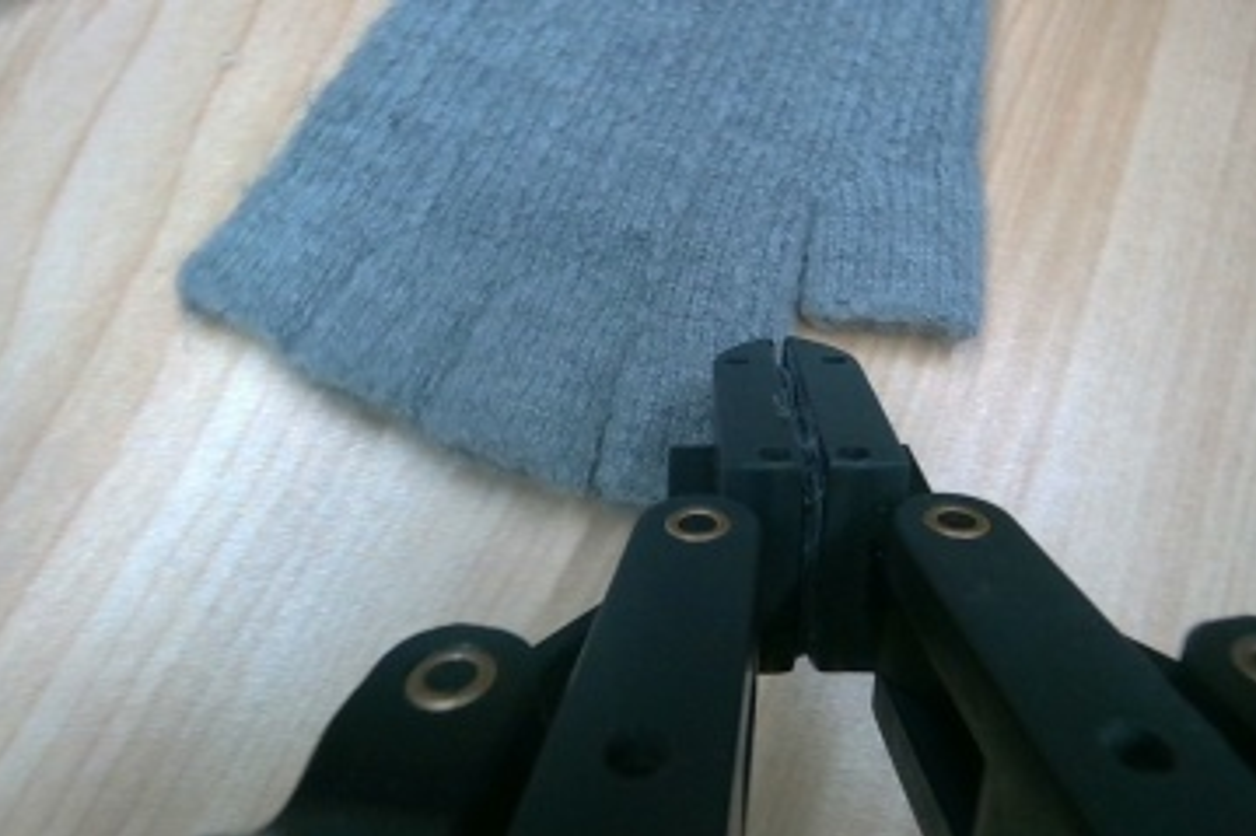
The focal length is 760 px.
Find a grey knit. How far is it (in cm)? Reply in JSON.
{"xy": [582, 180], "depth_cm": 12.8}
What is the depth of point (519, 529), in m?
0.110
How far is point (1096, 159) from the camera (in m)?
0.139
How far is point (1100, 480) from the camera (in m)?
0.120
